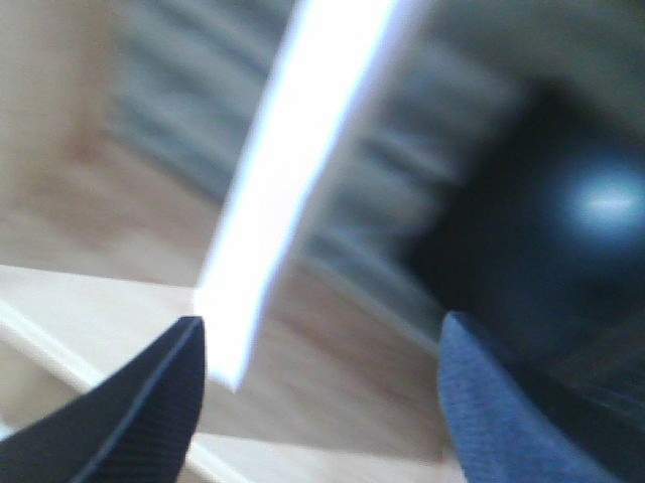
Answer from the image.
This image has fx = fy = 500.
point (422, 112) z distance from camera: 569 millimeters.
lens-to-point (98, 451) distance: 63 millimeters.
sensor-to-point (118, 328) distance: 571 millimeters.
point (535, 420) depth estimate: 76 millimeters.
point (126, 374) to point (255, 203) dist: 156 millimeters.
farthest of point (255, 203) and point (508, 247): Point (508, 247).
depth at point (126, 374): 86 millimeters.
